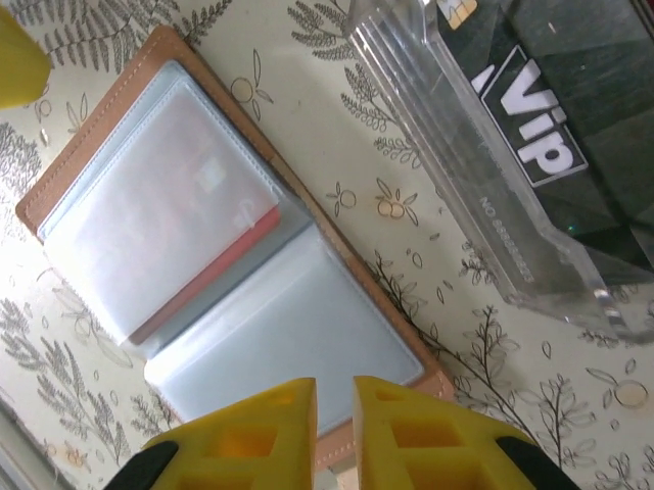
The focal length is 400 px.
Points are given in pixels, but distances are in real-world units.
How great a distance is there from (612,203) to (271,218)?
0.093 m

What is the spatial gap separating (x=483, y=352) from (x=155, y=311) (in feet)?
0.392

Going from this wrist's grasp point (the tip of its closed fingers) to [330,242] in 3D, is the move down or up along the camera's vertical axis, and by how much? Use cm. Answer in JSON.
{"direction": "up", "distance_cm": 3.6}

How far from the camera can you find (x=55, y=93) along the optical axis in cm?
15.7

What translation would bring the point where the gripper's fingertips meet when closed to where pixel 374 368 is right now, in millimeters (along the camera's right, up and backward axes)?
(14, -6, -41)

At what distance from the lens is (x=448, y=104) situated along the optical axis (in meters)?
0.113

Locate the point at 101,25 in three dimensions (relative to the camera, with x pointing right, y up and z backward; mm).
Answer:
(-84, 81, -145)

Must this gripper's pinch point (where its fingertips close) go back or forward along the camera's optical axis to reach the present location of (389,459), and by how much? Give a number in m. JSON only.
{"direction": "back", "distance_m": 0.035}

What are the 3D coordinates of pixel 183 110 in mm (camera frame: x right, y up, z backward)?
(-48, 44, -131)

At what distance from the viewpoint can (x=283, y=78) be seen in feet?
0.432

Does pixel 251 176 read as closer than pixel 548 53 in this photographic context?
No

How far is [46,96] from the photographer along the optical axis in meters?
0.158

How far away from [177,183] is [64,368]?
0.394ft

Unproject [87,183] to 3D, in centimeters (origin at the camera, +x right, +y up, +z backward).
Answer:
(-9.2, 2.3, -15.0)

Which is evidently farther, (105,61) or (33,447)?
(33,447)

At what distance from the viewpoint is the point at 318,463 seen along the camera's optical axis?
0.150 m

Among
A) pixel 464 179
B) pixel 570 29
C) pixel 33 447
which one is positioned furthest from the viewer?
pixel 33 447

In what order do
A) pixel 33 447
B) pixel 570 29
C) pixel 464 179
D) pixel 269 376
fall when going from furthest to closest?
pixel 33 447, pixel 269 376, pixel 464 179, pixel 570 29

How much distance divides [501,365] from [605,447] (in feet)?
0.139

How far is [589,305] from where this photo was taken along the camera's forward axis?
0.122m

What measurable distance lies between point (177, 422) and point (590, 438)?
161 millimetres

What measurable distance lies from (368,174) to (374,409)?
7.9 cm

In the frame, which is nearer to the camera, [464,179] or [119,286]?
[464,179]

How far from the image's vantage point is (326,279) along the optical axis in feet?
0.430

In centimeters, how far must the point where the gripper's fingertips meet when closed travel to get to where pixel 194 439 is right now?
3.7

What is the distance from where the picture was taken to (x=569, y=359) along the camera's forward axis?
127 mm

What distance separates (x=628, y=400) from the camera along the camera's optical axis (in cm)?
12.5
